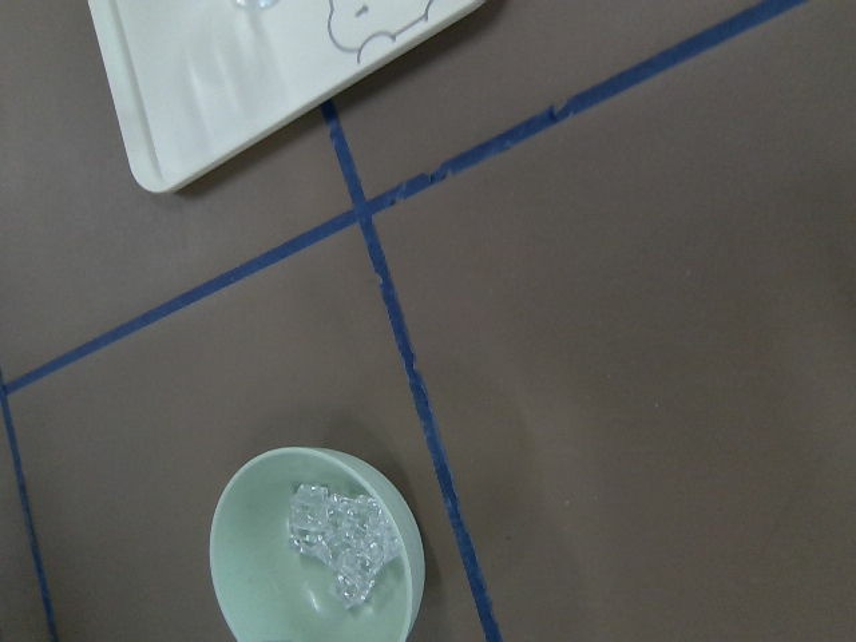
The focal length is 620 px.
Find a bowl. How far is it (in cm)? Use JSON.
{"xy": [274, 591], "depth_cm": 39.1}
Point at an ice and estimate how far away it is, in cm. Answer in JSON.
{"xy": [343, 531], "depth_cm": 38.6}
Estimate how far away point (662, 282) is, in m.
0.314
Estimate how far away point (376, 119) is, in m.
0.385
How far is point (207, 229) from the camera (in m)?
0.445
